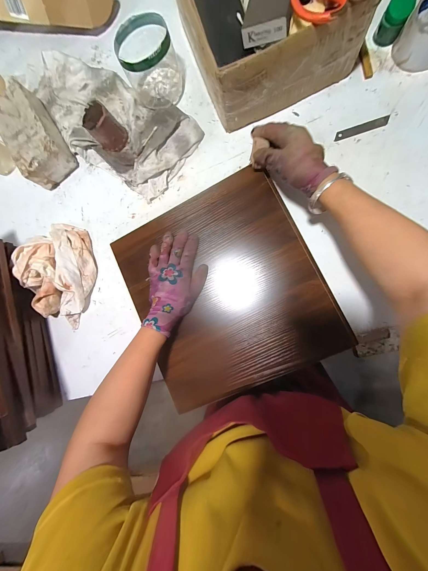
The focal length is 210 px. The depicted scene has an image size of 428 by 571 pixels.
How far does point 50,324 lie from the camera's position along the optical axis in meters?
0.51

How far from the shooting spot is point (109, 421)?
279 mm

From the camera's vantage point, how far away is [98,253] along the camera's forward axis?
487 millimetres

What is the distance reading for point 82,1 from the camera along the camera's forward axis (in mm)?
448

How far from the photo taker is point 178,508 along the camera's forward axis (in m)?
0.19

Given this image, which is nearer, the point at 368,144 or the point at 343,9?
the point at 343,9

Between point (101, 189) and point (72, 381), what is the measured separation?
0.45 m

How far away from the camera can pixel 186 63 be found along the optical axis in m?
0.46

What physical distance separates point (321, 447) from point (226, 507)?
10.0cm

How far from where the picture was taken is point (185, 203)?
429mm

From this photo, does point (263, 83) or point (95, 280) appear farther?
point (95, 280)

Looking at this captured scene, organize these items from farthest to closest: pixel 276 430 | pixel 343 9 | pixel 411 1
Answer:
pixel 411 1 > pixel 343 9 > pixel 276 430

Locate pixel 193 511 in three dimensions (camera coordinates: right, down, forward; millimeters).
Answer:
(-18, 195, 183)

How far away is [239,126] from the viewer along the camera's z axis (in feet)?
1.39

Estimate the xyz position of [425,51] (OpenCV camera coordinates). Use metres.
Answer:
(0.354, -0.391, 0.354)

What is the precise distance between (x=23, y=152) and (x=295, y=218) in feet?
1.91

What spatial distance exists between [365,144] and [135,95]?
18.63 inches

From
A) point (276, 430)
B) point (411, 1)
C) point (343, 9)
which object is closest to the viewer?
point (276, 430)

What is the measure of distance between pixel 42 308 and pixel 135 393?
31.7cm

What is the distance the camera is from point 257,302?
1.299 ft

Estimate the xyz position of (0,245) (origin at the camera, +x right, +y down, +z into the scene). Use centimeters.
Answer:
(-42.9, -8.0, 42.6)

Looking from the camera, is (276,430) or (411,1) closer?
(276,430)

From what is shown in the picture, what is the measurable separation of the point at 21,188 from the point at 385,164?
0.81 metres
